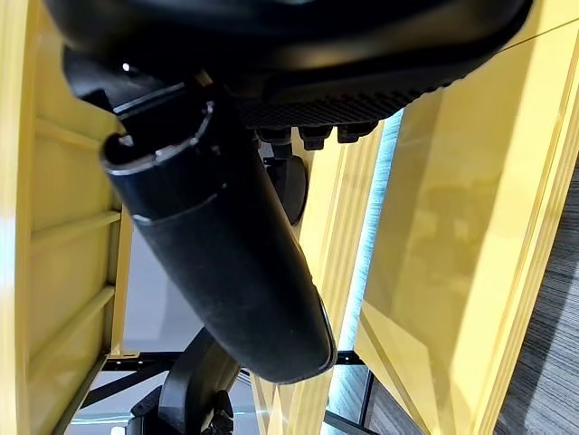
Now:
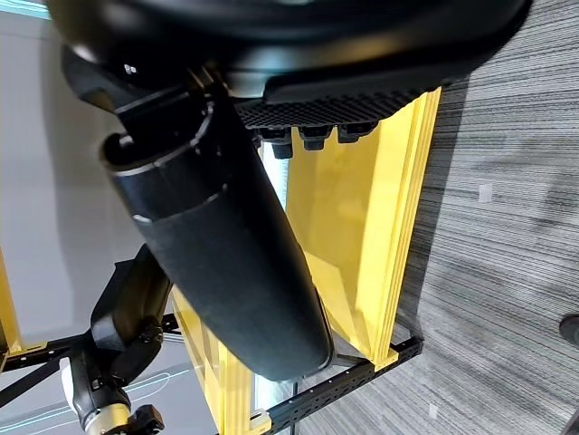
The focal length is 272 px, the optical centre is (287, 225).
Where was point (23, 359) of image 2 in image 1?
[119, 363]
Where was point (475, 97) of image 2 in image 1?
out of view
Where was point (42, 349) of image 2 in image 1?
[134, 358]
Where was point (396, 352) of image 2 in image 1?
out of view
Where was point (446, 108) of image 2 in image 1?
[576, 185]
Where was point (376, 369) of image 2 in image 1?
out of view
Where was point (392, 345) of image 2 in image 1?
out of view
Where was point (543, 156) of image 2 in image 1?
out of view
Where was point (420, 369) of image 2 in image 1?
out of view
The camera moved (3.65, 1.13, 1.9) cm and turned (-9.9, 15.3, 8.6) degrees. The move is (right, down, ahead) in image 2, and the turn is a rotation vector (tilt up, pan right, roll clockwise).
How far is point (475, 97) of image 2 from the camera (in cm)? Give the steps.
In image 1: out of view, so can't triangulate
Depth ≈ 61.8 cm
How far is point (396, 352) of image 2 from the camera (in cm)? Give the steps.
In image 1: out of view, so can't triangulate
Depth ≈ 71.1 cm
